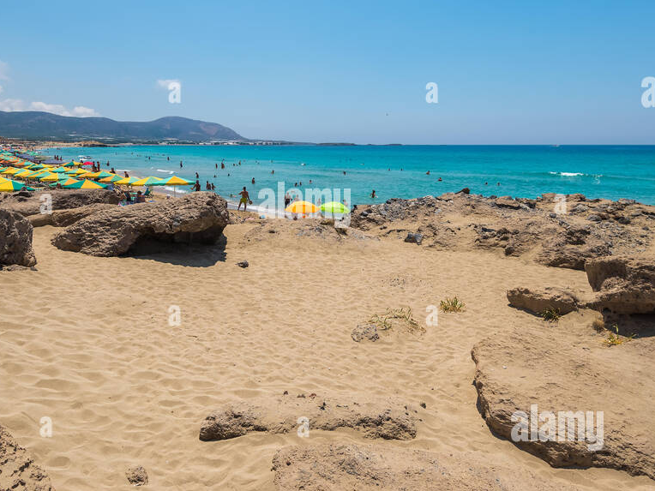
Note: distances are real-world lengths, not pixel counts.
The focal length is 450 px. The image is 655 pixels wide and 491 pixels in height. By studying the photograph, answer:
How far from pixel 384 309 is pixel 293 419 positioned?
194 inches

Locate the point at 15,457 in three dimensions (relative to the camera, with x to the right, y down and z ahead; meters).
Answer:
(-2.40, 1.62, 3.32)

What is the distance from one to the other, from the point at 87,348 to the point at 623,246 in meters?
14.6

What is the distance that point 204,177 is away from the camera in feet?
173

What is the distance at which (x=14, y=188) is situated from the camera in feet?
85.2

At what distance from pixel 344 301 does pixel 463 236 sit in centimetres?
793

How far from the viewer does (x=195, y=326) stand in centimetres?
783

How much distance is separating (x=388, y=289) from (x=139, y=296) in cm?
568

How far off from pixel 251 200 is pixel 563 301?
104 feet

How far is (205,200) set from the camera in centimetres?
1199

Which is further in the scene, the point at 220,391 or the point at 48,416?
the point at 220,391

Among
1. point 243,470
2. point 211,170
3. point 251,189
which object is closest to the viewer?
point 243,470

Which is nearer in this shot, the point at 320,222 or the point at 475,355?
the point at 475,355

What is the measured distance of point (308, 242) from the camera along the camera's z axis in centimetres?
1454

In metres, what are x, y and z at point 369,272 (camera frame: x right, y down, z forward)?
(1.12, 0.74, 12.60)

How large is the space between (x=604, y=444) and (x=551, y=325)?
13.7 feet

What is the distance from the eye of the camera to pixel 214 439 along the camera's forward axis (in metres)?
4.55

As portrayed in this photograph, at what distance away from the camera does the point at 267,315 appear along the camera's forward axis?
8.75 meters

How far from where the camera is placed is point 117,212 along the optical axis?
11.4 meters

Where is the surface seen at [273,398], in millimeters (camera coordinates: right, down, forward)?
(-651, 1807, 5296)

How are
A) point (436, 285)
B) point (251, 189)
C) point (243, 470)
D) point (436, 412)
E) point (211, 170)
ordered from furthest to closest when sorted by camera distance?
point (211, 170), point (251, 189), point (436, 285), point (436, 412), point (243, 470)

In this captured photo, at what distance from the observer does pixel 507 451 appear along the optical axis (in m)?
4.93

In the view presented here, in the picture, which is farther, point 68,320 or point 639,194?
point 639,194
